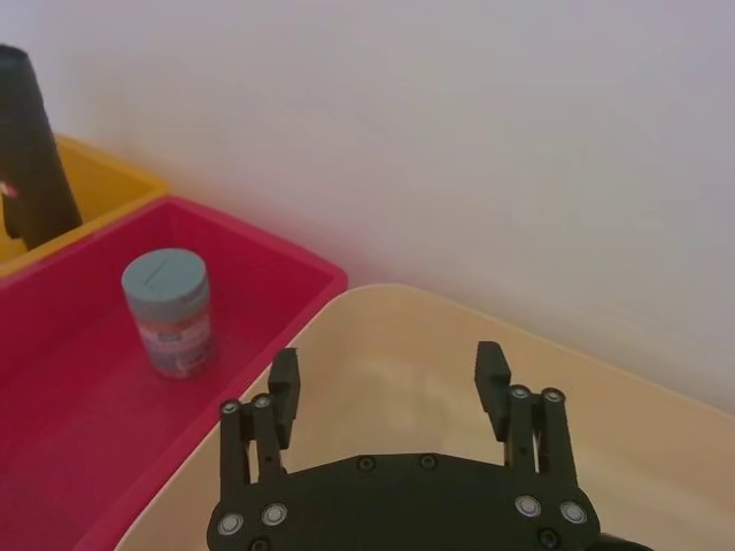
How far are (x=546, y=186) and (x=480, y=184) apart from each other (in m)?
0.039

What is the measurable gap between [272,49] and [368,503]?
28.7 cm

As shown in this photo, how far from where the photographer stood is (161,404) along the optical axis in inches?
11.34

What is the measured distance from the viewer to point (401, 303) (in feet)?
0.950

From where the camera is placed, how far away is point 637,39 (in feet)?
0.661

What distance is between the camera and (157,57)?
34.9 cm

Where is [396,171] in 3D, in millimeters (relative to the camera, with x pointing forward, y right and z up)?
(305, 18, 70)

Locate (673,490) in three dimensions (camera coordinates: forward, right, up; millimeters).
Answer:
(275, 187, -133)

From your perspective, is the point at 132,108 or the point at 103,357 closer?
the point at 103,357

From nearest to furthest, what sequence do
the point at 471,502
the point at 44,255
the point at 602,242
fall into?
the point at 471,502 < the point at 602,242 < the point at 44,255

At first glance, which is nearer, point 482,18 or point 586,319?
point 482,18

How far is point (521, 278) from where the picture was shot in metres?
0.303

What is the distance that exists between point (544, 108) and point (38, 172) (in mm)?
350

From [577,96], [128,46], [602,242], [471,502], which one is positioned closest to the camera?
[471,502]

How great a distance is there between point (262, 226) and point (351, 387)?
170 millimetres

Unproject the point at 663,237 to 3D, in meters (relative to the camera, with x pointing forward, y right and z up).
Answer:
(0.244, 0.160, 0.021)

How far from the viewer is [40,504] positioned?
243 mm

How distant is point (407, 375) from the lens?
1.041 feet

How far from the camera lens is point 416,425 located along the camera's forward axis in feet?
0.972

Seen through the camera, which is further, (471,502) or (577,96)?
(577,96)

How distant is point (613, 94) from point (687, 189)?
6.2cm

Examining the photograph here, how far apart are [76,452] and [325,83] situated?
27.3 centimetres

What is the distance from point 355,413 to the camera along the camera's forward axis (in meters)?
0.295
